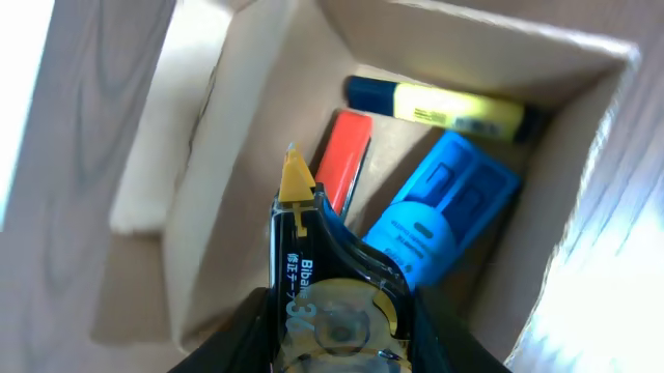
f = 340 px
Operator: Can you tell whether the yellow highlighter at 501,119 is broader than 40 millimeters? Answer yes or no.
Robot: No.
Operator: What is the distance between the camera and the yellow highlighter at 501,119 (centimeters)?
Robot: Around 19.6 centimeters.
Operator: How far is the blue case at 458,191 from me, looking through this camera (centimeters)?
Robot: About 20.5 centimeters.
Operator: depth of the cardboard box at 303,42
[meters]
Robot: 0.170 meters.
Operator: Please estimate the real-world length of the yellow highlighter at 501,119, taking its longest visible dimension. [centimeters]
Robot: Roughly 11.7 centimeters at its longest.
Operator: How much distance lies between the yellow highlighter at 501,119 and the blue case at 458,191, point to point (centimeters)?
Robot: Somewhere around 4.8 centimeters.
